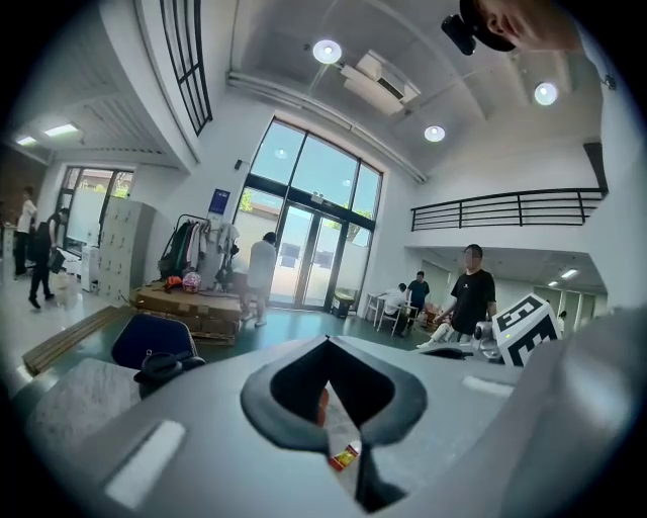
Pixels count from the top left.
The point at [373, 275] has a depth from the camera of 3911 mm.
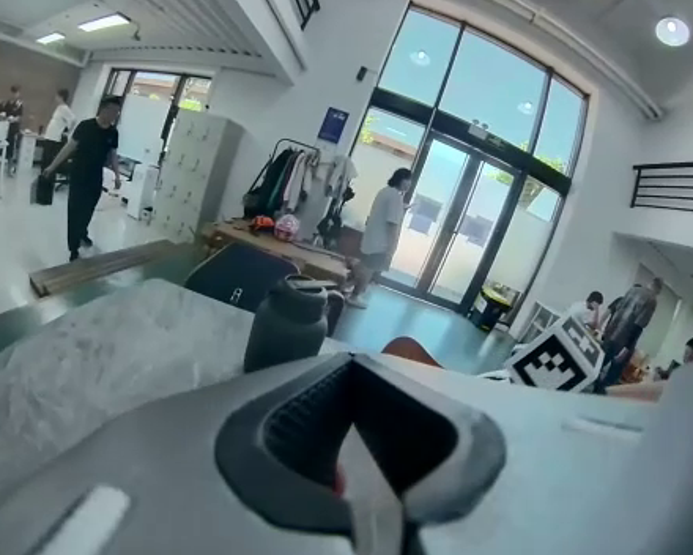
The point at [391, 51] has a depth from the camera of 2472 mm.
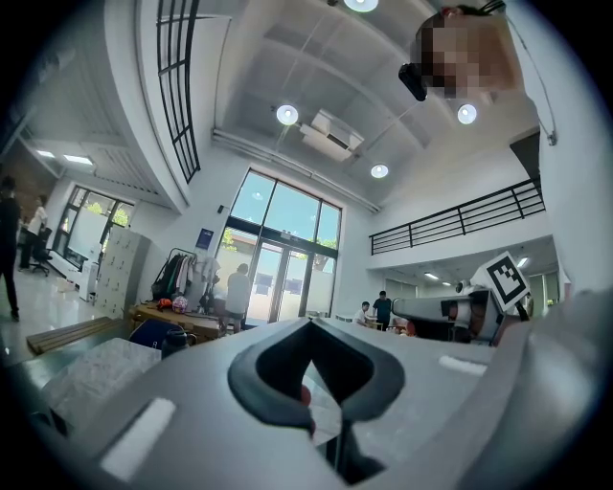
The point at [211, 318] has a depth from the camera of 2045 mm.
